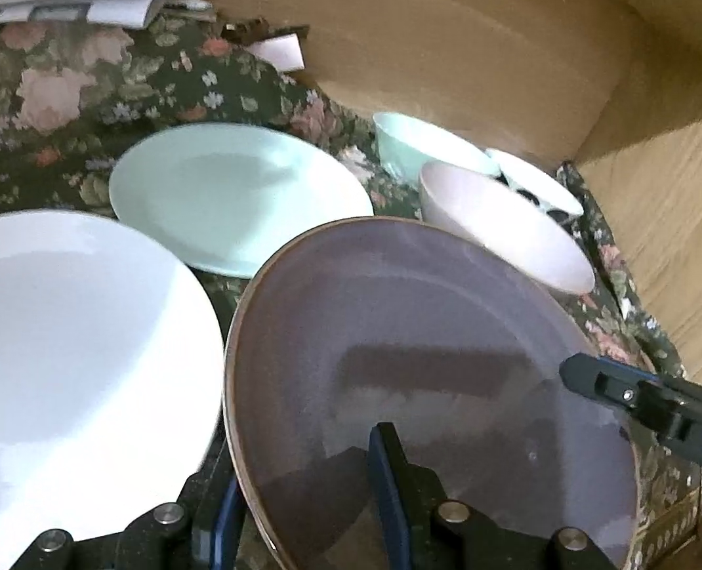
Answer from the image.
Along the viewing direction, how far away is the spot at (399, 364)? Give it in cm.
around 16.0 cm

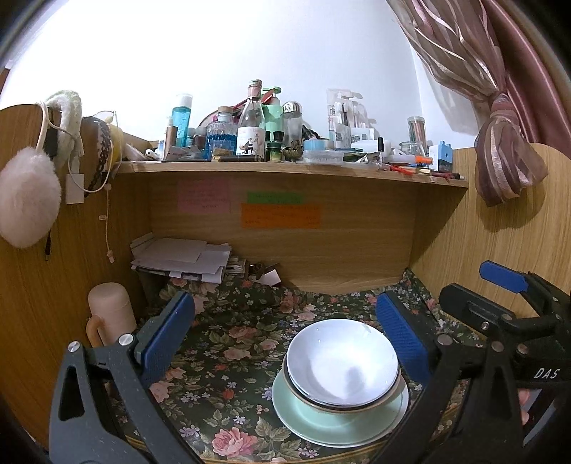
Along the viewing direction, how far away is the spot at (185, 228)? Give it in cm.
around 54.8 cm

